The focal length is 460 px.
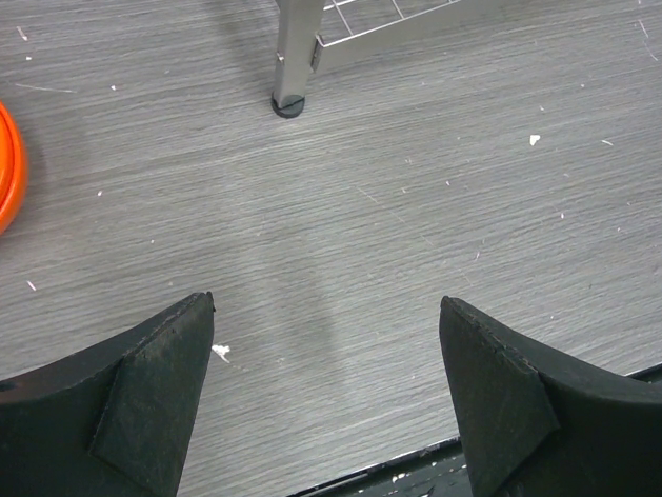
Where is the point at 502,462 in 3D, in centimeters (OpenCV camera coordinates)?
(3.6, 4.5, 9.4)

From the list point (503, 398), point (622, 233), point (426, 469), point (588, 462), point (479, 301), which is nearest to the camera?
point (588, 462)

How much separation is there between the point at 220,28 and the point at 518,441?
32.3 cm

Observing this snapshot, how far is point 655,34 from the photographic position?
0.385 meters

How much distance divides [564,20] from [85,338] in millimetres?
430

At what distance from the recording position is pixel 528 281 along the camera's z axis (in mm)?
332

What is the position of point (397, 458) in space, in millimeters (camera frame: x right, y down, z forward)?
(44, 139, 298)

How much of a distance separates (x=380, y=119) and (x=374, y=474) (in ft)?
0.801

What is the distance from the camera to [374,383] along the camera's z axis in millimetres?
303

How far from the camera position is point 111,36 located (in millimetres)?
307

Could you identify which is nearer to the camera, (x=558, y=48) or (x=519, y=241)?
(x=519, y=241)

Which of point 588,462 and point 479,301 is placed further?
point 479,301

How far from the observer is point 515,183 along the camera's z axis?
0.342 m

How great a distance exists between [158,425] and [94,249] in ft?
0.713

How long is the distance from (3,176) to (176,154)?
0.334 feet

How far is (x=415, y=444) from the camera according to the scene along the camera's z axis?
0.301m

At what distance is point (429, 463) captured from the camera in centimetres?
30.1

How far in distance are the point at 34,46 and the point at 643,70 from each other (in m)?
0.464

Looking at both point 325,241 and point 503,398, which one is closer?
point 503,398

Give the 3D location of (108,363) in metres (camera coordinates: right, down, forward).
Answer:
(-0.043, 0.022, 0.087)

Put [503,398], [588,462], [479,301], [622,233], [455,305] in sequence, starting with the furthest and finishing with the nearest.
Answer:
[622,233] → [479,301] → [455,305] → [503,398] → [588,462]

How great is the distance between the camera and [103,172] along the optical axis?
0.963 ft

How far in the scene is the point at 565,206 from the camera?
1.136 ft
